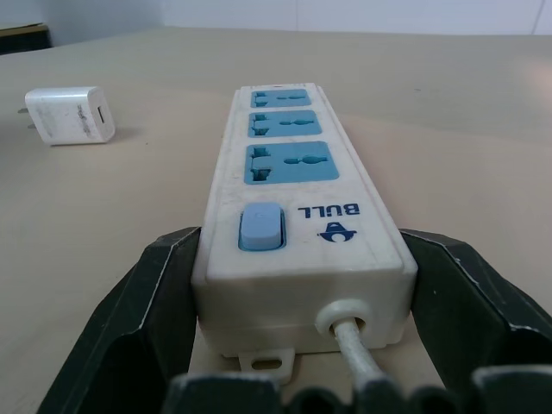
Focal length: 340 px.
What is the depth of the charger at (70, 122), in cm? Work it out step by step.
Physical span ≈ 3.9 cm
Edge pixels: (69, 87), (71, 144)
Span in pixels = √((71 - 69)² + (144 - 87)²) = 57 px
Depth = focal length × physical span / span in pixels = 340 × 3.9 / 57 = 23.3 cm
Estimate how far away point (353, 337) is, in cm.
8.0
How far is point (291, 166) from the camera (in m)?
0.123
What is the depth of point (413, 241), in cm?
8.6
